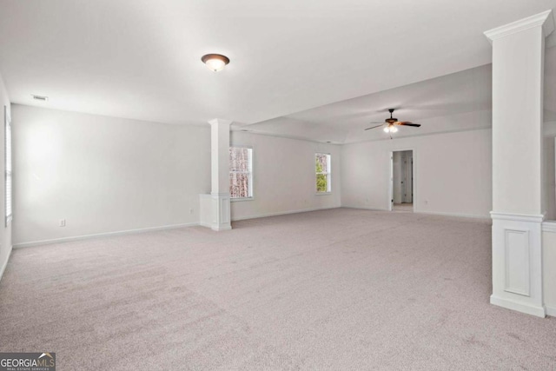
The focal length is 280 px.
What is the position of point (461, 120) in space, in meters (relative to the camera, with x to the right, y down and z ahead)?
(4.60, -1.63, 7.05)

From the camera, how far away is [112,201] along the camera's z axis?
564 cm

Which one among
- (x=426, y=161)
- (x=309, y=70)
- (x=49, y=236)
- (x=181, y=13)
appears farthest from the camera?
(x=426, y=161)

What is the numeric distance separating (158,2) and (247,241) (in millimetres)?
3808

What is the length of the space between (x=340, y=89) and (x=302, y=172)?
17.5 ft

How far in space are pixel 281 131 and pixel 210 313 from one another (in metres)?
6.19

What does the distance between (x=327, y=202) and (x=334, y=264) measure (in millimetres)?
6690

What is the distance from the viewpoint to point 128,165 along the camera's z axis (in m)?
5.82

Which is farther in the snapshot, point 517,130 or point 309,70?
point 309,70

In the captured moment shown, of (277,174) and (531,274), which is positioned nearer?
(531,274)

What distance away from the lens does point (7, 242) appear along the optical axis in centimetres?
400

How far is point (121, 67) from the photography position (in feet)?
10.6

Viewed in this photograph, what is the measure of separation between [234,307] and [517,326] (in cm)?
220

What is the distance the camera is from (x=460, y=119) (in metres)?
7.03

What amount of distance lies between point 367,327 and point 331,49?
256 cm

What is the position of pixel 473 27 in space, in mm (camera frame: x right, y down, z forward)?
(1701, -1379, 2453)

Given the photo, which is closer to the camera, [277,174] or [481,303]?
[481,303]

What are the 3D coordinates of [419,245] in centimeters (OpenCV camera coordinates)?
(228, 97, 455)

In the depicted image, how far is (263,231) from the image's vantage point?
5938 mm

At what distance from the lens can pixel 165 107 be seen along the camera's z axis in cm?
498

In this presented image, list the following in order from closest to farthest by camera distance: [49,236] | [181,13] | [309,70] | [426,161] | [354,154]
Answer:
[181,13] < [309,70] < [49,236] < [426,161] < [354,154]

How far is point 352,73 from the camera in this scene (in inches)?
139

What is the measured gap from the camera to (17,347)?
1.90 meters
